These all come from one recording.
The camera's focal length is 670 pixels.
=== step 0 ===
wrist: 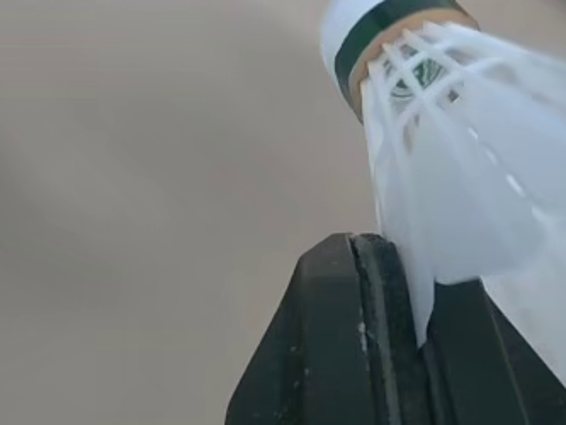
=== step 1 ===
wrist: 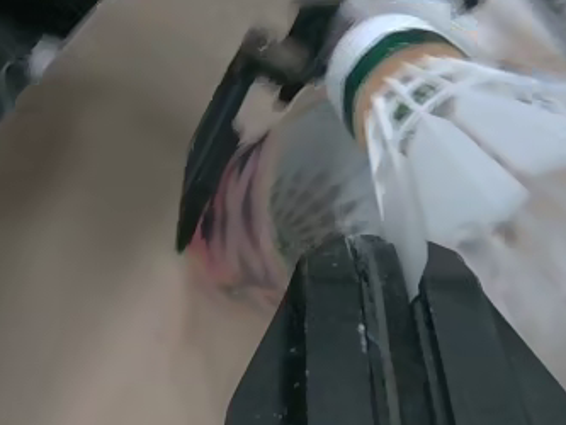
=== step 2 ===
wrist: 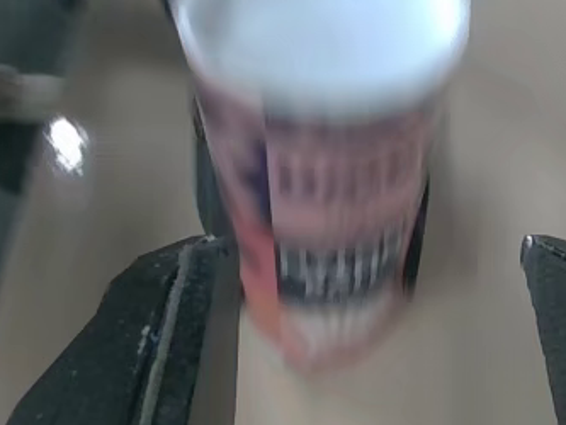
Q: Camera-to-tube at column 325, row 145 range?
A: 0.148 m
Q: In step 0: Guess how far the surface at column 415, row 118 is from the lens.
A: 0.096 m
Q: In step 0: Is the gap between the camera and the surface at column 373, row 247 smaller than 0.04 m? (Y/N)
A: N
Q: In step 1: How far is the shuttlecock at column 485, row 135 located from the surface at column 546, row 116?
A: 0.011 m
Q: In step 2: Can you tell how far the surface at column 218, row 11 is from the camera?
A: 0.154 m
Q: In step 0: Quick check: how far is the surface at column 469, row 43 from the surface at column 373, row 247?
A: 0.044 m
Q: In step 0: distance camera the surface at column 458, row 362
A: 0.063 m
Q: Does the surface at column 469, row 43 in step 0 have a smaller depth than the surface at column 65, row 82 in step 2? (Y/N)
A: Y
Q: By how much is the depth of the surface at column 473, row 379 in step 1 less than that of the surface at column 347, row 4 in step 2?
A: 0.093 m
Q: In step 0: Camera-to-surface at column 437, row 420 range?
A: 0.060 m
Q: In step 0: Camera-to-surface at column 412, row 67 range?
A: 0.102 m
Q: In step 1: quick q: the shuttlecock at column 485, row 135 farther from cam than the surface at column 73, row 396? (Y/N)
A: N
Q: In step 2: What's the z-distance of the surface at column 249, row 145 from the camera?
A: 0.156 m
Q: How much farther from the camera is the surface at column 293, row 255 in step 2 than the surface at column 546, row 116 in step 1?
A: 0.082 m
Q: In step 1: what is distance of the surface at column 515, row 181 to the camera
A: 0.103 m
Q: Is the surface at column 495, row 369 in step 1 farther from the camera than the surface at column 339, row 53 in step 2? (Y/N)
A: N
